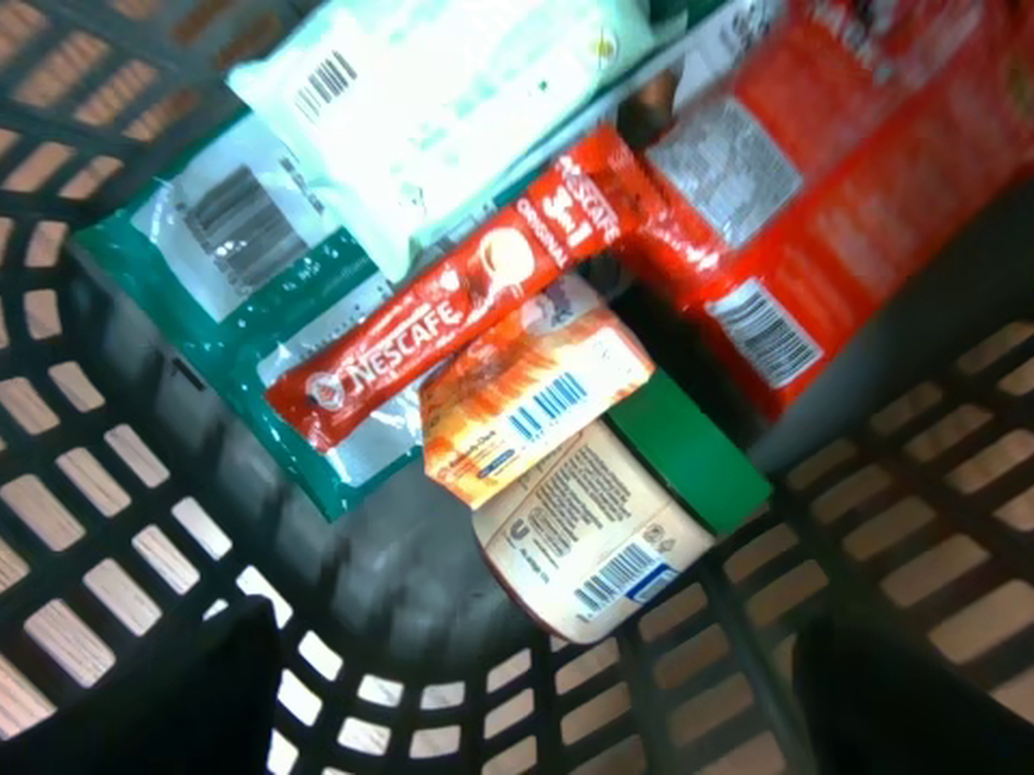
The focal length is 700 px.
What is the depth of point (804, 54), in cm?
21.2
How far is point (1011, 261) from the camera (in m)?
0.247
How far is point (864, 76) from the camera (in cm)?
21.2
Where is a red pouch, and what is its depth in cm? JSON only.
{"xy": [593, 196], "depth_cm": 22.1}
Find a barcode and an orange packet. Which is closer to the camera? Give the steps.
Barcode: at (774, 343), depth ≈ 23.9 cm
Orange packet: at (559, 362), depth ≈ 20.6 cm
Comparison: 20.6 < 23.9
Closer: orange packet
